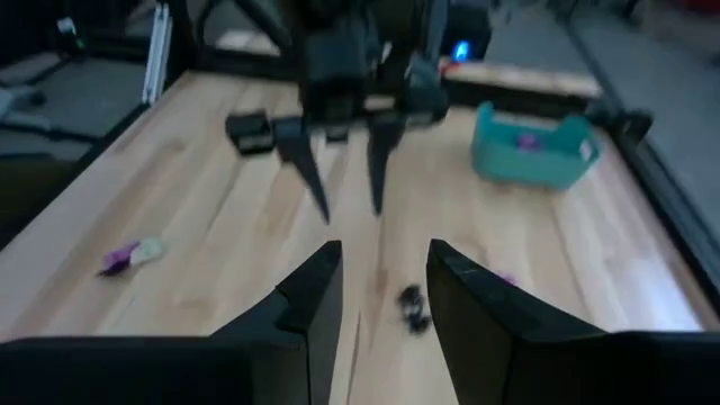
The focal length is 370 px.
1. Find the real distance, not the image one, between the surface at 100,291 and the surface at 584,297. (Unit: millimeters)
The distance is about 473 mm.
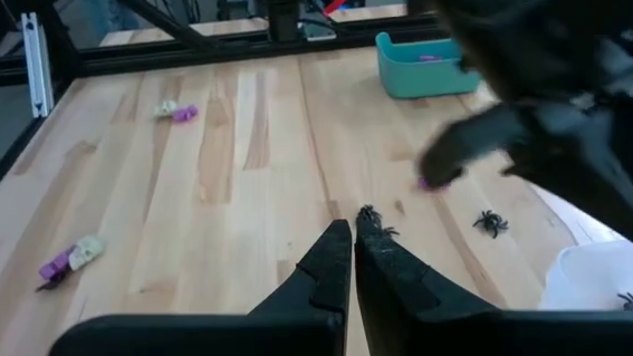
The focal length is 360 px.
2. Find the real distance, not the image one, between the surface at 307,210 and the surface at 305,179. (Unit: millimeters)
The distance is about 46 mm.
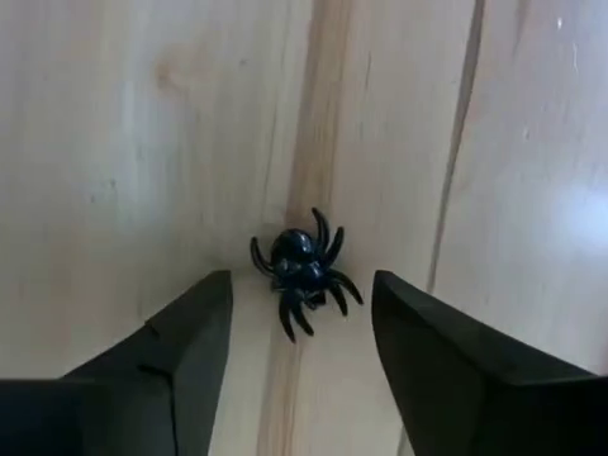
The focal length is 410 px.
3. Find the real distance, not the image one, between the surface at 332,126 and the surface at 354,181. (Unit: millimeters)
The distance is about 15 mm.
